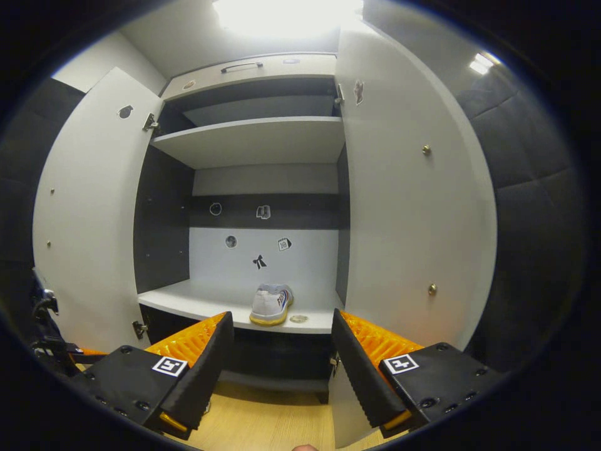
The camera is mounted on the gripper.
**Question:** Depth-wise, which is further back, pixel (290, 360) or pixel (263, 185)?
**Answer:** pixel (263, 185)

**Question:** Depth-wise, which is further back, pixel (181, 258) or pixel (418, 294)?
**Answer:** pixel (181, 258)

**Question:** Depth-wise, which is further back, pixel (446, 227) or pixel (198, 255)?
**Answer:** pixel (198, 255)

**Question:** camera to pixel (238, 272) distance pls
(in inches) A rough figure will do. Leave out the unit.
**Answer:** 24

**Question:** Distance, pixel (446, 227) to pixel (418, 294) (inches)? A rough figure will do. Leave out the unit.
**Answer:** 2

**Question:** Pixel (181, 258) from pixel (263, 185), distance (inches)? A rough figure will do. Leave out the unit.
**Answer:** 15

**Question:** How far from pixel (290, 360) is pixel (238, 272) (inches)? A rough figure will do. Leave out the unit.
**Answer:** 14

